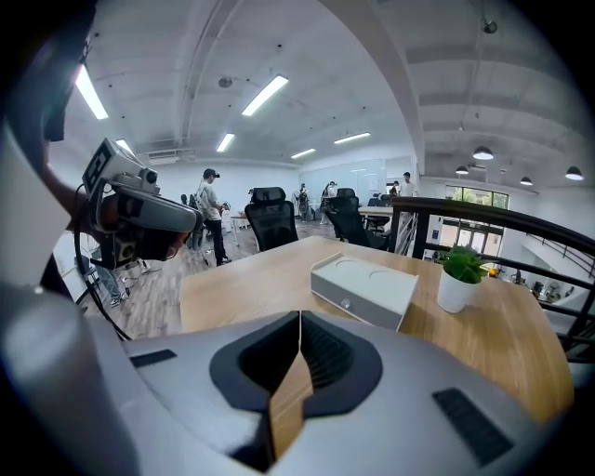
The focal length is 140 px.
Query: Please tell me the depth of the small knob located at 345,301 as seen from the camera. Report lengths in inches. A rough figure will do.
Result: 12 inches
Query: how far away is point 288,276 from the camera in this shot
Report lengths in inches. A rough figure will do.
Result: 20 inches
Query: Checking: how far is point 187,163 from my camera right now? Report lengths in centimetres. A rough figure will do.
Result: 375 centimetres
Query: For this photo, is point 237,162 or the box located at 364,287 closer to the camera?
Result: the box located at 364,287
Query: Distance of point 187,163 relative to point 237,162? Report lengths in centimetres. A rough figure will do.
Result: 186 centimetres
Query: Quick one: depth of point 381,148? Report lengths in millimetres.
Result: 3924 millimetres
